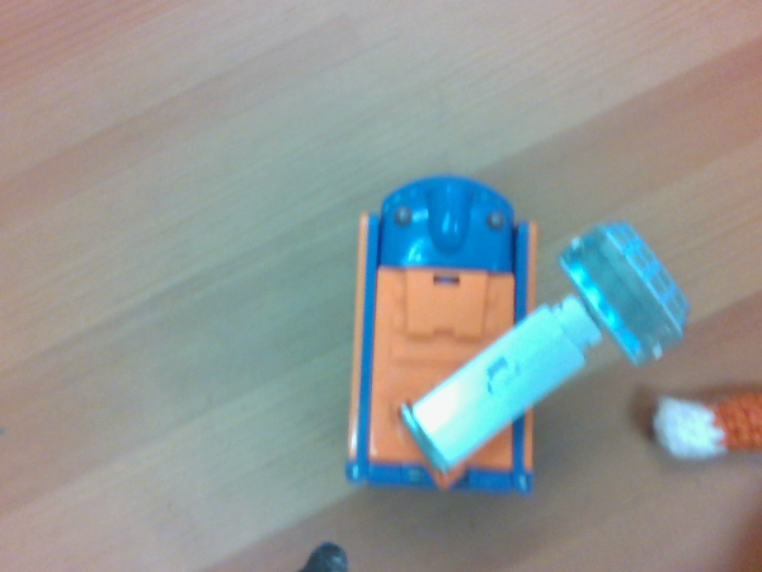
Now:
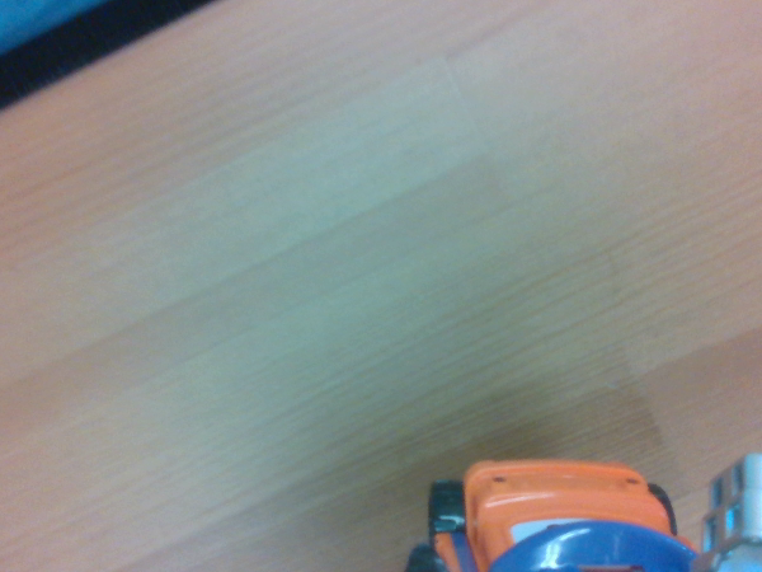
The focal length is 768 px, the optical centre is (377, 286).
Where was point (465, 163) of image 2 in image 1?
[330, 19]
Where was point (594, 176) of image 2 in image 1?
[426, 28]
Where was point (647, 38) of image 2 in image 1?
out of view
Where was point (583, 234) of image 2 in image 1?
[418, 72]
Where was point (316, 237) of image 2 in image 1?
[217, 77]
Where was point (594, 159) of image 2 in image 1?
[426, 15]
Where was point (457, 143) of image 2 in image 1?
[324, 3]
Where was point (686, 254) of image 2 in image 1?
[493, 86]
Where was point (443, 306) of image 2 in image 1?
[315, 129]
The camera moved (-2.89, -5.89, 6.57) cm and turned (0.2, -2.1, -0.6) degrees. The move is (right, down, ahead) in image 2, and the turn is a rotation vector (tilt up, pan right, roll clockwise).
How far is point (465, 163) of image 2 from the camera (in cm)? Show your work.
In image 1: (330, 19)
Lens distortion: small
Without the rotation = (330, 19) rotated by (-0.2, 2.1, 0.6) degrees = (361, 22)
Parallax in y = 22 − 163 = -141 px
Pixels from centre = 22 − 286 = -264 px
Depth = (focal length × move down − pixels from centre × move ahead) ÷ parallax = (768 × (-5.89) − (-264) × 6.57) ÷ (-141) = (-4523.52 − (-1734.48)) ÷ (-141) = -2789.04 ÷ (-141) = 19.8 cm
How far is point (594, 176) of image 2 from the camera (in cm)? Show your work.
In image 1: (426, 28)
Lens distortion: small
Without the rotation = (426, 28) rotated by (-0.2, 2.1, 0.6) degrees = (457, 31)
Parallax in y = 31 − 176 = -145 px
Pixels from centre = 31 − 286 = -255 px
Depth = (focal length × move down − pixels from centre × move ahead) ÷ parallax = (768 × (-5.89) − (-255) × 6.57) ÷ (-145) = (-4523.52 − (-1675.35)) ÷ (-145) = -2848.17 ÷ (-145) = 19.6 cm
